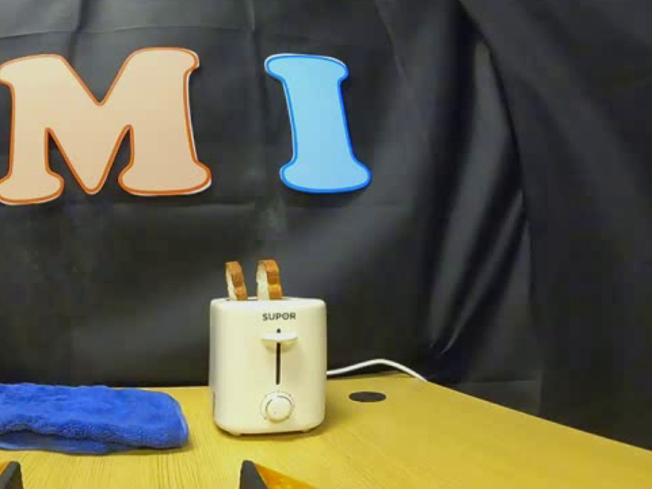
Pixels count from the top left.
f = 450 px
1. how far between the folded blue cloth at (42, 417) and the white toaster at (267, 365)
(in inches)
10.3 in
2. Next: depth of the surface at (250, 149) minus depth of the folded blue cloth at (42, 417). (in inches)
18.2 in
3. Estimate the camera's range to the white toaster at (267, 365). (in inches)
18.6 in
4. From where the camera sits, does the surface at (220, 230) lie nearer than the surface at (483, 248)? Answer yes or no.
Yes
5. What's the range from the camera to the surface at (279, 386)? (in inches)
18.5 in
6. What depth does the camera see the surface at (420, 99) at? (in inches)
37.3 in
